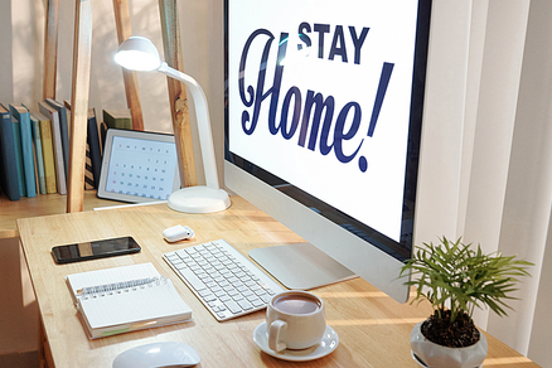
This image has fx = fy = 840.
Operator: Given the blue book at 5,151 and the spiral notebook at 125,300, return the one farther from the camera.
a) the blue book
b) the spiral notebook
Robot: a)
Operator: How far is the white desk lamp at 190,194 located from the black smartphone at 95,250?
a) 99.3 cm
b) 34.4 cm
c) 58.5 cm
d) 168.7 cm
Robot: b)
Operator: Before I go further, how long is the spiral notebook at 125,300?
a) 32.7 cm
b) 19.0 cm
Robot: b)
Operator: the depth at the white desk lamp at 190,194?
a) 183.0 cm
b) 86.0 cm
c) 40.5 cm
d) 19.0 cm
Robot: a)
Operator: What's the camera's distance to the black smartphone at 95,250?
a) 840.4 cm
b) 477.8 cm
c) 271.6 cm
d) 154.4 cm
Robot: d)
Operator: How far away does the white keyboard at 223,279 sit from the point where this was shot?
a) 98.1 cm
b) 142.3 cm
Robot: b)
